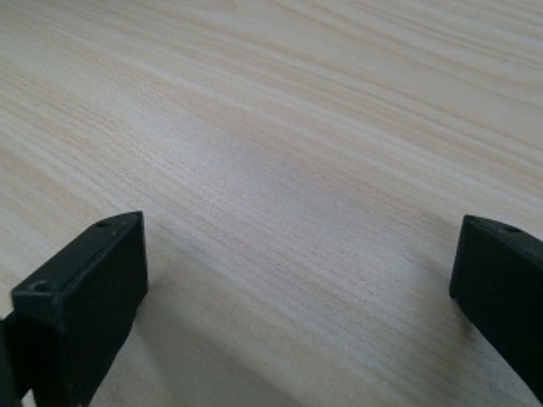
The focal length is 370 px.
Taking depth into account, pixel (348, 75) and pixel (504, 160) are 6.2 cm apart.
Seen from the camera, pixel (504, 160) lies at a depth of 12.4 cm.
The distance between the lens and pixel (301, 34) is 15.2 cm.
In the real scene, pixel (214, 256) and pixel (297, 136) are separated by 5.1 cm, point to point.
